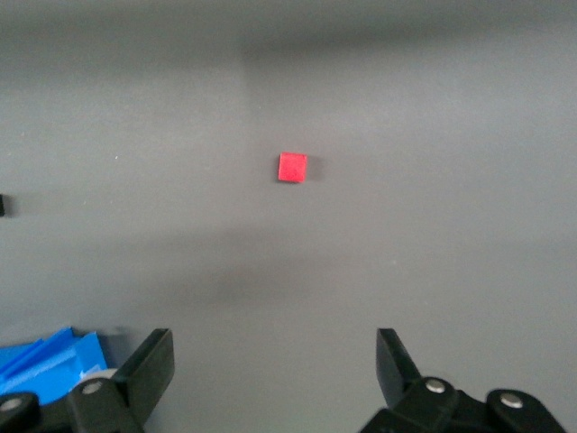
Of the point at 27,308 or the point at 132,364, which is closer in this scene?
the point at 132,364

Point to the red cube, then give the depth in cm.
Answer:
[292, 167], 48.3 cm

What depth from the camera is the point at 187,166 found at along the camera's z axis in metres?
0.521

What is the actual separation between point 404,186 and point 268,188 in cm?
20.1

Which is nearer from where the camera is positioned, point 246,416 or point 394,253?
point 394,253

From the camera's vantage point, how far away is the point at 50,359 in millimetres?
495

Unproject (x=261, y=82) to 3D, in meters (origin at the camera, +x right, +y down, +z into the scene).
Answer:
(-0.041, -0.191, 0.490)

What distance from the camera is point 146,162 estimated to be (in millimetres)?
523

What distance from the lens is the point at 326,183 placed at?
20.40 inches

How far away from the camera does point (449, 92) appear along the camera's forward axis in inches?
18.96

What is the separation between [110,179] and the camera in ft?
1.743

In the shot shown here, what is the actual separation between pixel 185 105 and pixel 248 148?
10.9 cm

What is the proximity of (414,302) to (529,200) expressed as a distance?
0.228m

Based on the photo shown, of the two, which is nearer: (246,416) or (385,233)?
(385,233)

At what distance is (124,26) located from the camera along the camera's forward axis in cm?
48.1

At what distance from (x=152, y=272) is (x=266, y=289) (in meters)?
0.186

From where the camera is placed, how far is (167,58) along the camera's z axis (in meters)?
0.488

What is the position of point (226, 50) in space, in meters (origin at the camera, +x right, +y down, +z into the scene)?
(-0.089, -0.232, 0.482)
